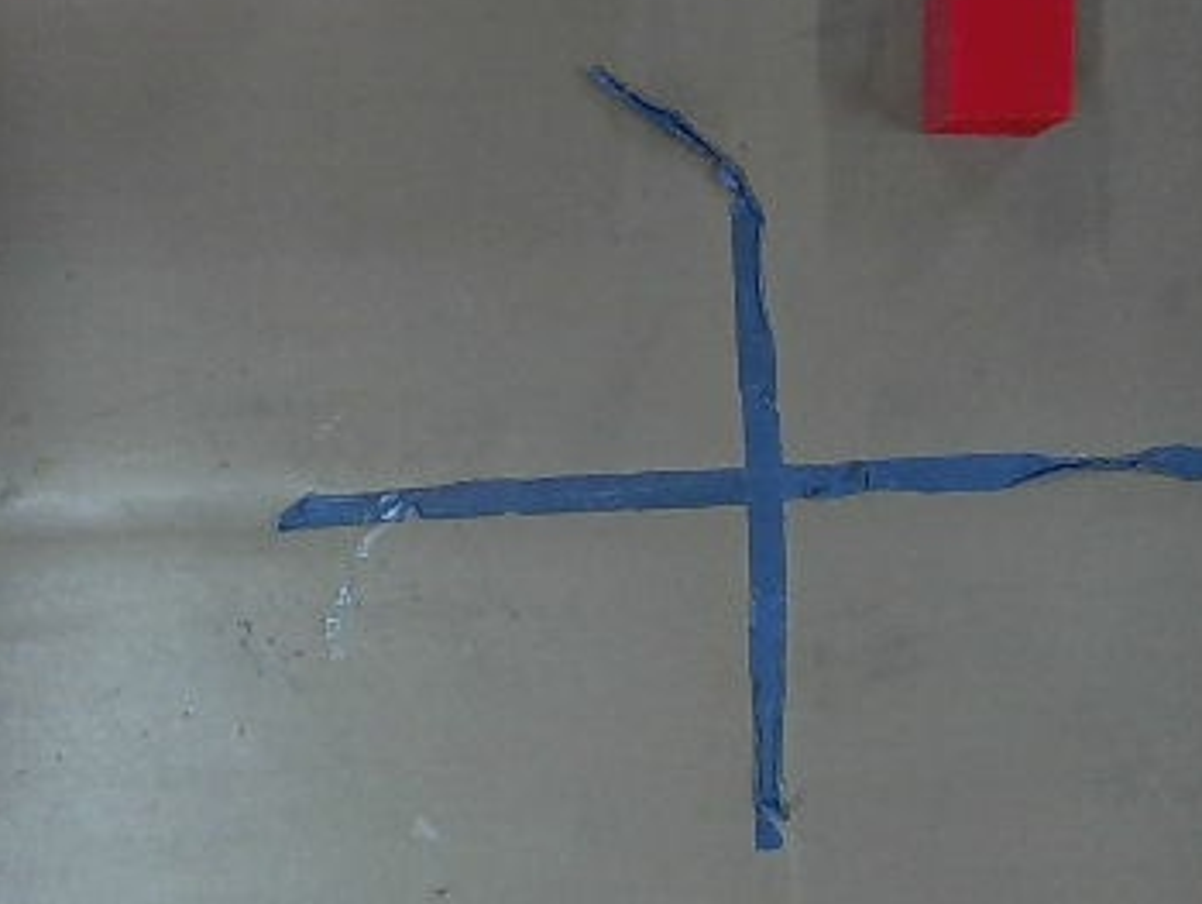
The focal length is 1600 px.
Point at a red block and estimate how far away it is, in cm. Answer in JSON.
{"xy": [1001, 5], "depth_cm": 39.3}
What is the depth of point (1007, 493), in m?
0.436
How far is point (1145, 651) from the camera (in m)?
0.439
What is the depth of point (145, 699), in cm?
44.4
